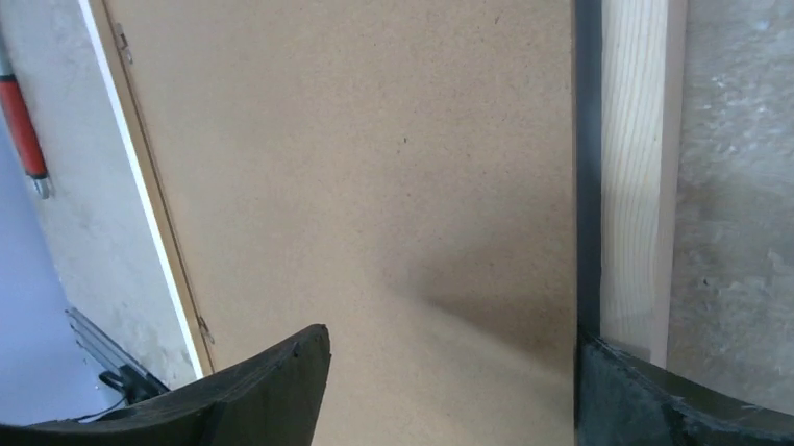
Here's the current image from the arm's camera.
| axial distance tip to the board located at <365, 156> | 3.0 inches |
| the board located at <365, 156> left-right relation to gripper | left |
